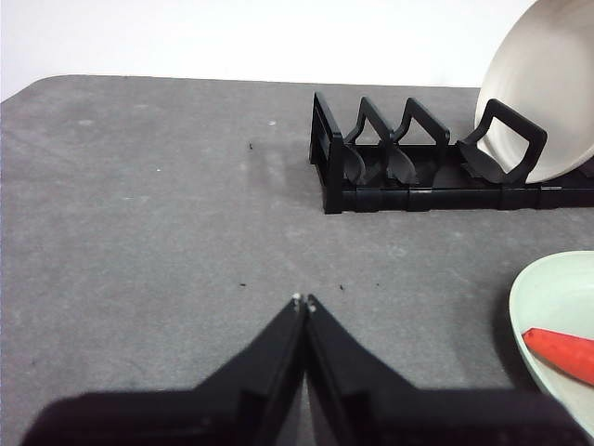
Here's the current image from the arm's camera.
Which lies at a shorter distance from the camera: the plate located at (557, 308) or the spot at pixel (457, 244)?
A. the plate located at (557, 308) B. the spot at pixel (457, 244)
A.
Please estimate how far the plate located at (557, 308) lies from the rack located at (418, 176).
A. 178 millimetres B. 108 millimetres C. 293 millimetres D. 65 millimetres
A.
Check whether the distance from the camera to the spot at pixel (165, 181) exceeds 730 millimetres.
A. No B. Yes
A.
